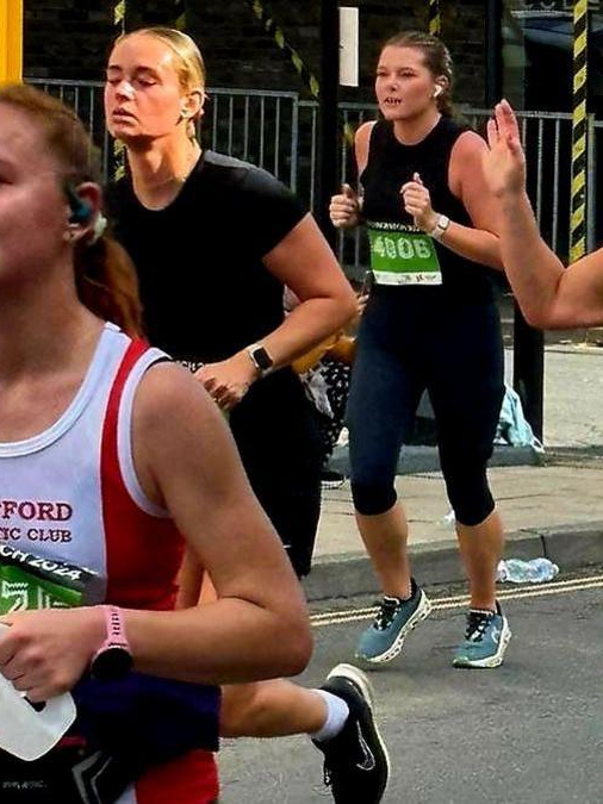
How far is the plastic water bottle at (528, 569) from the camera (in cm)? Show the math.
Endpoints: (496, 572), (559, 570)
Physical size ≈ 24.3 cm
Apparent size = √((559 - 496)² + (572 - 570)²) = 63 px
Focal length ≈ 2710 px
Depth = focal length × physical size / apparent size = 2710 × 24.3 / 63 = 1045.3 cm
